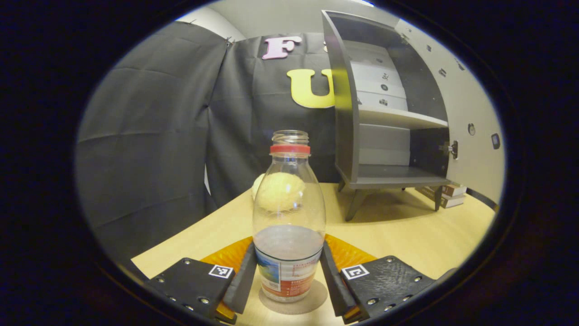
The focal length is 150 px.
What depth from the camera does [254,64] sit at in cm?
79.4

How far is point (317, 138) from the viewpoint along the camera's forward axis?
2.557 feet

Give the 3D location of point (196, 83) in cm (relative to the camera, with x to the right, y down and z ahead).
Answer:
(-59.6, -60.1, 64.8)

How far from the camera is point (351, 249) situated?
98 mm

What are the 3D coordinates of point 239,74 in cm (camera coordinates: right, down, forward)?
(-35.5, -75.3, 80.3)

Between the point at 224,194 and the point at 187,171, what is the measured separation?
31.8 centimetres

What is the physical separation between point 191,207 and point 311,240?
0.835m

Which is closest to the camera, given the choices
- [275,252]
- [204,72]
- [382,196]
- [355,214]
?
[275,252]

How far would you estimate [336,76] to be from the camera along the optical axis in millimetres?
481

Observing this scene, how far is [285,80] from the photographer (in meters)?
0.781

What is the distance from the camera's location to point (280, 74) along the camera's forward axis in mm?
782

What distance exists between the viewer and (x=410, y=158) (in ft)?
1.795

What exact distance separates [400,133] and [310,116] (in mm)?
506

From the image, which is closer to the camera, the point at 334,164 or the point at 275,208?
the point at 275,208

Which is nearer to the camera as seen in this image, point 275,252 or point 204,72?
point 275,252

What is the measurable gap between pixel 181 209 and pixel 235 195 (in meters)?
0.380

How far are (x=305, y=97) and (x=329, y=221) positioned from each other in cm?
75.0

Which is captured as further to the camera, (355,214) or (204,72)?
(204,72)

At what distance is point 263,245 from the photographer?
0.321 feet

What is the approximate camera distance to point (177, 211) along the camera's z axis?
566 millimetres

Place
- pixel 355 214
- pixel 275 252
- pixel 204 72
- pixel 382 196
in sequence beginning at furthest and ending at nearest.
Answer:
pixel 204 72 → pixel 382 196 → pixel 355 214 → pixel 275 252

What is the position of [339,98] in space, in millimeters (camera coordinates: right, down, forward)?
(208, -306, 496)

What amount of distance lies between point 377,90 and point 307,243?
799 mm
